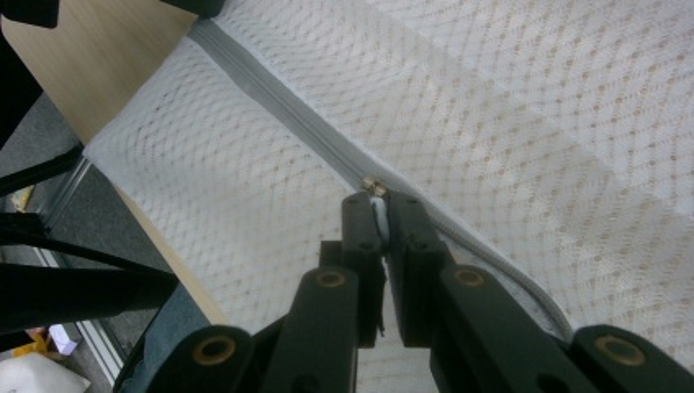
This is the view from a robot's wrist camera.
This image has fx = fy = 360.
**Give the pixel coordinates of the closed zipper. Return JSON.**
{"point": [270, 89]}

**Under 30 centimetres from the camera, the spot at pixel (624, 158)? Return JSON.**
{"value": true}

